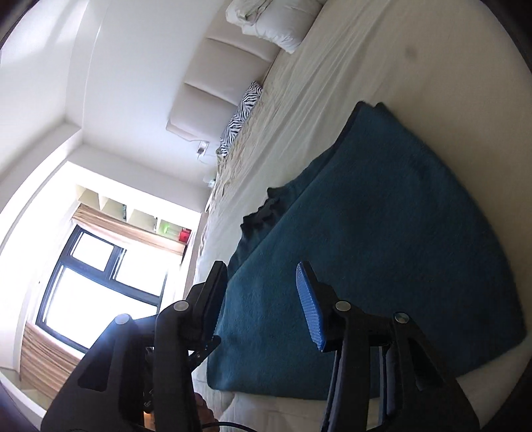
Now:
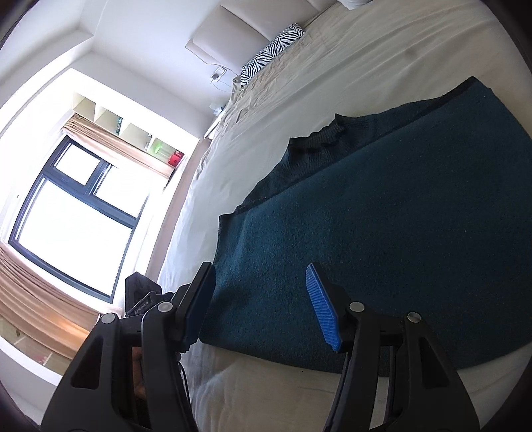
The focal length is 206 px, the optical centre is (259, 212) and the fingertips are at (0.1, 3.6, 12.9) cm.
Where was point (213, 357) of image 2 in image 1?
[218, 400]
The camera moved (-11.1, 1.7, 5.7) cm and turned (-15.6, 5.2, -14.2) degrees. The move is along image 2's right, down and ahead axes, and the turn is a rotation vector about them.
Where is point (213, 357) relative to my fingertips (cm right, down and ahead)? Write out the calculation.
Match in image 1: (218, 400)
Lens distortion: too large to triangulate
Depth by eye ≈ 24.9 cm
Right of the camera ≈ -6.9 cm
Down from the camera ≈ 22.0 cm
Offset = (right, down, depth) − fingertips = (-6.9, 22.0, 24.9) − (0.1, 3.6, 12.9) = (-7.0, 18.4, 12.0) cm
Between the fingers? no
